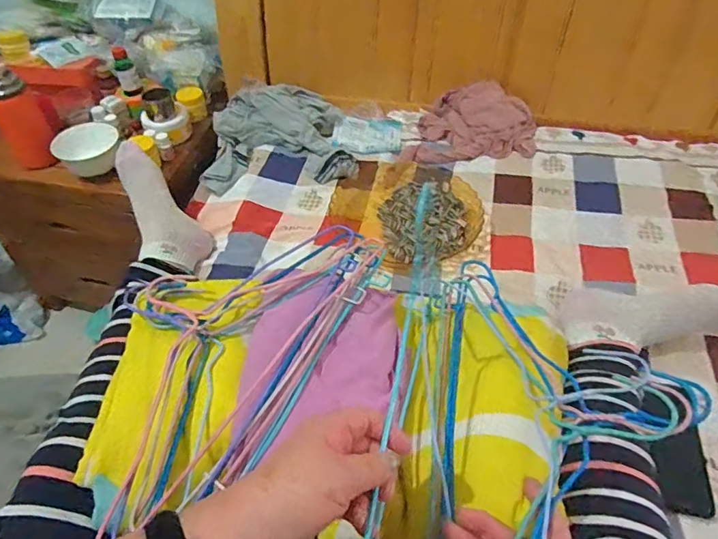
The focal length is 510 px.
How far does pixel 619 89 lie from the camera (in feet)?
3.416

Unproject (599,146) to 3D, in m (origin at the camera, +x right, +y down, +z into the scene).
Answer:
(0.475, -0.244, 1.048)

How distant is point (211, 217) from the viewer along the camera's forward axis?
2.938ft

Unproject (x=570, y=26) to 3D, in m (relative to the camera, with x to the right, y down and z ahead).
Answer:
(0.394, -0.455, 0.988)

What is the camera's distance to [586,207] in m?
0.945

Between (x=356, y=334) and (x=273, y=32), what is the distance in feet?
2.535

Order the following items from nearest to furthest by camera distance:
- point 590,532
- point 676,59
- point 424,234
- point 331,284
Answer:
point 590,532, point 331,284, point 424,234, point 676,59

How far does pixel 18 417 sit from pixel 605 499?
4.281 ft

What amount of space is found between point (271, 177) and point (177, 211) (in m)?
0.215

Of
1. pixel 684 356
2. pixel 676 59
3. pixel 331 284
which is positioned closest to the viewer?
pixel 331 284

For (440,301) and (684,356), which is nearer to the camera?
(440,301)

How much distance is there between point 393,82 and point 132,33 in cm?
58.5

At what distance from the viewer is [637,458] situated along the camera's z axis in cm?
57.8

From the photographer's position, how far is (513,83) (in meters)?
1.059

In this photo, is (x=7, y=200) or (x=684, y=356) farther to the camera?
(x=7, y=200)

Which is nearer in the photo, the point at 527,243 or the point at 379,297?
the point at 379,297

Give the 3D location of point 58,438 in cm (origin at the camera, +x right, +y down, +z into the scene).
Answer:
(-30.4, 17.1, 49.2)

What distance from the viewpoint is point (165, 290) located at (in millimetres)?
579

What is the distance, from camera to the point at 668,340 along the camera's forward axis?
0.745 meters

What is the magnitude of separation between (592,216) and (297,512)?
80.5 centimetres

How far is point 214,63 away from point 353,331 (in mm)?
833

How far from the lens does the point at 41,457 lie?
0.485m

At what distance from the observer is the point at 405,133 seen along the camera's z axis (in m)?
1.071
